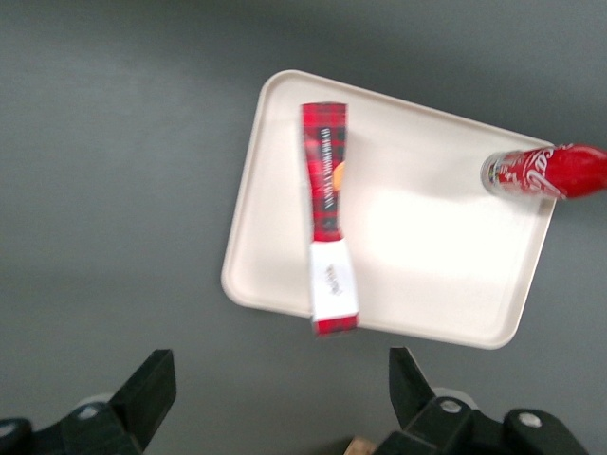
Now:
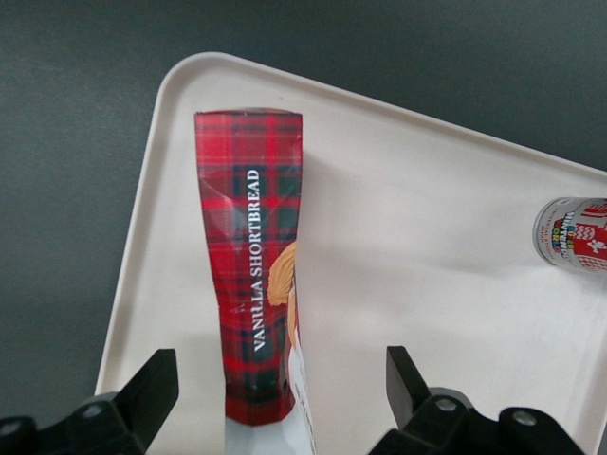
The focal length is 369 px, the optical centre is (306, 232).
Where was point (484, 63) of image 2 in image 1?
[447, 70]
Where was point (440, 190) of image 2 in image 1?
[421, 147]
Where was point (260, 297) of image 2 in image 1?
[329, 183]
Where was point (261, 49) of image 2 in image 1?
[315, 66]
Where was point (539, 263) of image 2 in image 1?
[484, 193]
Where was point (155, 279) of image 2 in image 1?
[256, 199]
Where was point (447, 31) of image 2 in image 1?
[424, 52]
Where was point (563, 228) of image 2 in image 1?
[494, 168]
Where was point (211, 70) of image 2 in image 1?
[288, 79]
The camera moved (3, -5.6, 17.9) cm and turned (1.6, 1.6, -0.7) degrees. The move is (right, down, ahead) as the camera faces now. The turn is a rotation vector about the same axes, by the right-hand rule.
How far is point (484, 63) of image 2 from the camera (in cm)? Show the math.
Same point in image 1: (447, 70)
Lens distortion: small
Without the rotation = (447, 70) rotated by (-1.6, -1.6, 0.7) degrees = (436, 85)
Shift in x = 436 - 484 = -48 px
Pixels from centre = 436 - 306 = 130 px
Depth = (focal length * move right - pixels from centre * move ahead) / shift = (369 * 3 - 130 * 17.9) / (-48) = (1107 - 2327) / (-48) = -1220 / (-48) = 25.4 cm
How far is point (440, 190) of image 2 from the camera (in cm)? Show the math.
Same point in image 1: (421, 147)
Lens distortion: small
Without the rotation = (421, 147) rotated by (-1.6, -1.6, 0.7) degrees = (410, 160)
Shift in x = 410 - 440 = -30 px
Pixels from centre = 410 - 306 = 104 px
Depth = (focal length * move right - pixels from centre * move ahead) / shift = (369 * 3 - 104 * 17.9) / (-30) = (1107 - 1861.6) / (-30) = -754.6 / (-30) = 25.2 cm
